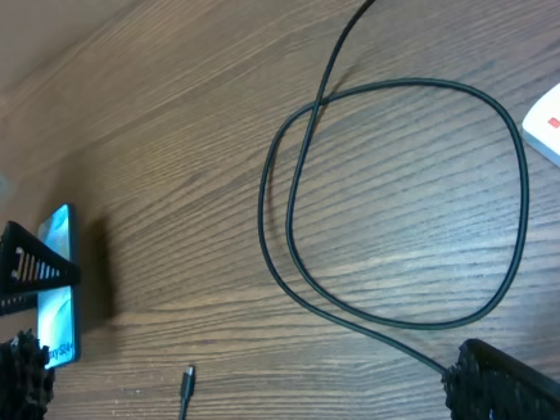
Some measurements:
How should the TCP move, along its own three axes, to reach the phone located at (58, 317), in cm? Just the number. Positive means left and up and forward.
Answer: +19.0, -19.0, +24.3
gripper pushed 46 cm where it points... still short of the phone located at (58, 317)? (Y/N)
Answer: N
